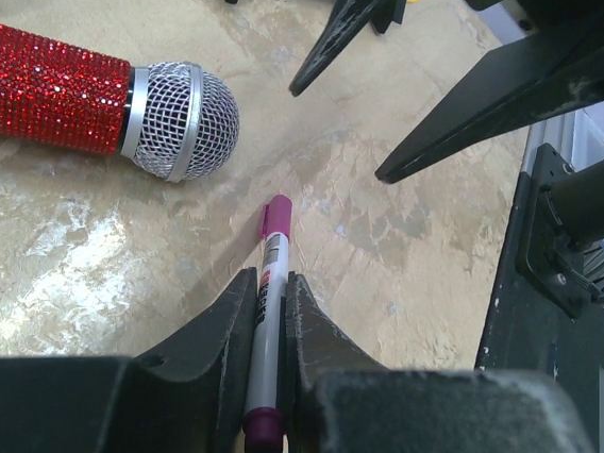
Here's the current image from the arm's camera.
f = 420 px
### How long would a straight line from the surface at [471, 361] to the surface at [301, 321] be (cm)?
20.5 centimeters

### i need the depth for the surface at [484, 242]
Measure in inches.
12.8 inches

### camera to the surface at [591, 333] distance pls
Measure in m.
0.344 meters

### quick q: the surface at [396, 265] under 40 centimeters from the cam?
yes

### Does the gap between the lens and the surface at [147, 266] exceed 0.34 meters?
no

